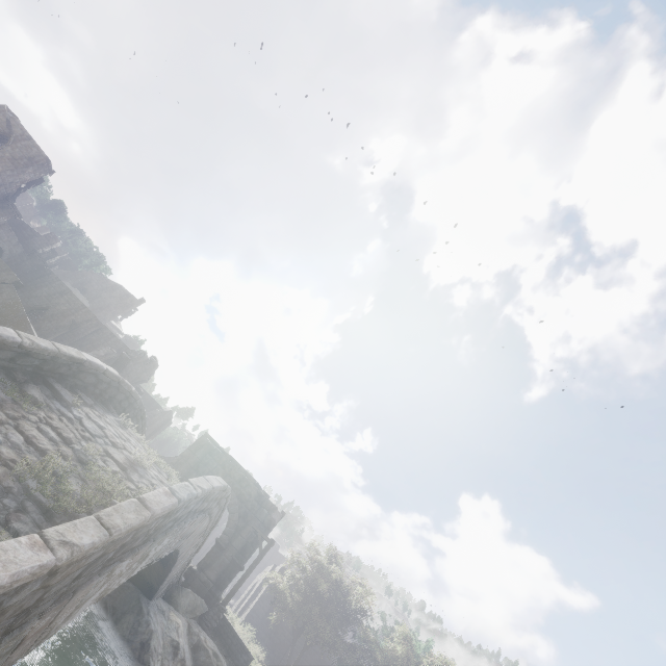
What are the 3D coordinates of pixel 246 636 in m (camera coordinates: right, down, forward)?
(-6.62, 23.12, 25.38)

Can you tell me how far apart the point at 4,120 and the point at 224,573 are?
4170 cm

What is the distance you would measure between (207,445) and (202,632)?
1026 cm

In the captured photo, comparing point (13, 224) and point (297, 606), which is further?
point (13, 224)

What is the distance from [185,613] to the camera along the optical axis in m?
13.6

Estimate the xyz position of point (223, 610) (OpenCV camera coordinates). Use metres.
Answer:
(-5.35, 13.52, 16.23)

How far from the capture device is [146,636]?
9305 millimetres

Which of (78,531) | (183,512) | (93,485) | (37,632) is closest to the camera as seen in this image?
(78,531)

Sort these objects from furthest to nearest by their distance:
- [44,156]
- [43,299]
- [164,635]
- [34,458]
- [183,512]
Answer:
[43,299]
[44,156]
[164,635]
[183,512]
[34,458]

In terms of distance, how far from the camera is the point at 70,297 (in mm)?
37094

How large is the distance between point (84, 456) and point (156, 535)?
1732 mm

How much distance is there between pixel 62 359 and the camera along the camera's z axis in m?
6.46

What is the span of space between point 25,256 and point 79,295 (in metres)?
30.6

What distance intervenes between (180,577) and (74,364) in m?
11.0

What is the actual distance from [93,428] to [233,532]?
16966mm

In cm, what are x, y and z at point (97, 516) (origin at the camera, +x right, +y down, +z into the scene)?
(-259, 202, 366)

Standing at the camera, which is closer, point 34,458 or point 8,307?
point 34,458

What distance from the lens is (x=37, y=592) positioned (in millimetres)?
3111

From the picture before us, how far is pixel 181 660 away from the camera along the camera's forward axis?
35.9 feet

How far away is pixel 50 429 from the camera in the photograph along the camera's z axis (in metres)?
5.31

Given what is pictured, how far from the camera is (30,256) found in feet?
121

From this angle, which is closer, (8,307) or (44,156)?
(8,307)

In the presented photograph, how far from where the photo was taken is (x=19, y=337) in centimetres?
551
